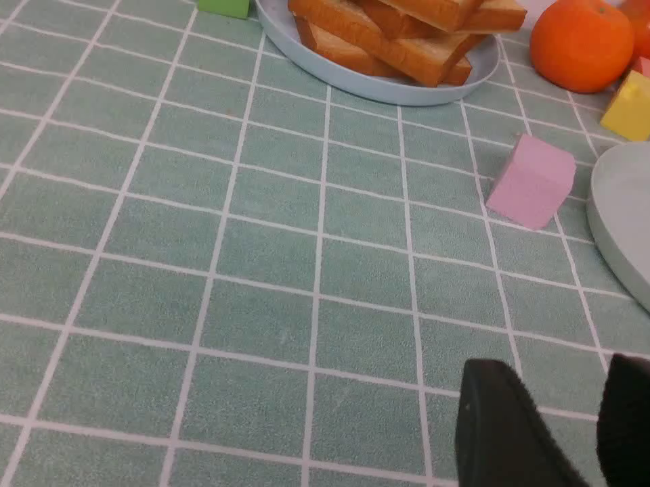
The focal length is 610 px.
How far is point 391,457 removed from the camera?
9.40 inches

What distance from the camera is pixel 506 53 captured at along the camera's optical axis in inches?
21.87

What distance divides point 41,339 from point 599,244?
298 mm

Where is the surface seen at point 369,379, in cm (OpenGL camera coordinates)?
(1.9, -5.9, -26.3)

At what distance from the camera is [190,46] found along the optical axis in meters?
0.42

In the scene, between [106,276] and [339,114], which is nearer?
[106,276]

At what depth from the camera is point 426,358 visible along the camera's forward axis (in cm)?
28.1

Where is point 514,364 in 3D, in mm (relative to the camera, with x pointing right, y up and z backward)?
(89, -56, -286)

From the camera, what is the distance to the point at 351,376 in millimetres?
261

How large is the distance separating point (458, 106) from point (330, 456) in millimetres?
312

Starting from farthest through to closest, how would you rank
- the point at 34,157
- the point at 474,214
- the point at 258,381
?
the point at 474,214
the point at 34,157
the point at 258,381

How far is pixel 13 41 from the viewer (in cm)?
36.6

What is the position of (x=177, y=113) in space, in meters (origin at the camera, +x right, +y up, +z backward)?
(-0.087, 0.076, -0.361)

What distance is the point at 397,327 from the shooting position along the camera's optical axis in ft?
0.95

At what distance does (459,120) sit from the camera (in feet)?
1.47

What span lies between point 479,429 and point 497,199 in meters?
0.29

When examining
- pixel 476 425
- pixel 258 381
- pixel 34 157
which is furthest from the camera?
pixel 34 157

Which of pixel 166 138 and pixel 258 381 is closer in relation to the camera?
pixel 258 381

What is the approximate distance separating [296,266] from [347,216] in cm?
5.4

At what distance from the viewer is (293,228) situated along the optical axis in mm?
319

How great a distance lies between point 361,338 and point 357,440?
51 mm

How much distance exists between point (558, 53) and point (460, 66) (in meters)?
0.11

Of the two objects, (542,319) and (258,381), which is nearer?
(258,381)
